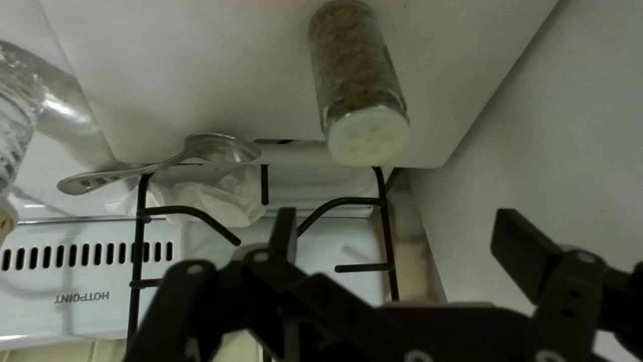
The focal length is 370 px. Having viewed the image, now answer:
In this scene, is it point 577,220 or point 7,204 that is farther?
point 577,220

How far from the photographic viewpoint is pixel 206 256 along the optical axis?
14.86 inches

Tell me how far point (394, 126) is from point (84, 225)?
336 millimetres

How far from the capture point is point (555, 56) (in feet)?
0.790

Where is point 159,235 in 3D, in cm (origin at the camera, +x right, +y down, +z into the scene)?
(-16.6, 5.3, 37.2)

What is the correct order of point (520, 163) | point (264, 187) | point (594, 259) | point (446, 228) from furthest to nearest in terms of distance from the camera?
point (446, 228), point (264, 187), point (520, 163), point (594, 259)

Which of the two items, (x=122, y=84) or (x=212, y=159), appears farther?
(x=212, y=159)

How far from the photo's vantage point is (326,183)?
14.41 inches

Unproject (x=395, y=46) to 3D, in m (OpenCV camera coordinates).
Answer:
(0.047, -0.088, 0.239)

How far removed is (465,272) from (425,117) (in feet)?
0.501

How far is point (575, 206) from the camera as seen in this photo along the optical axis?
0.747 ft

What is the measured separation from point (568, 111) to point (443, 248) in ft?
0.616

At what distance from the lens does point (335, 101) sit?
0.172 meters

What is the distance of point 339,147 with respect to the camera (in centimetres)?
17.8

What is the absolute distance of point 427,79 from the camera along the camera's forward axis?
26.6 cm

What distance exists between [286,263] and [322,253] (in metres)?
0.294

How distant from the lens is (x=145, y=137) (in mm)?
278

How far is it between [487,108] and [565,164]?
3.57 inches

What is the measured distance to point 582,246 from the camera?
0.224 m

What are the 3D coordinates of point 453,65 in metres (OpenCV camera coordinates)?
(0.091, -0.082, 0.258)

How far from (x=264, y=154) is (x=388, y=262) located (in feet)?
0.500

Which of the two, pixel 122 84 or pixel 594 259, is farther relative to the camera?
pixel 122 84

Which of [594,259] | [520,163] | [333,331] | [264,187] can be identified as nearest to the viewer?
[333,331]
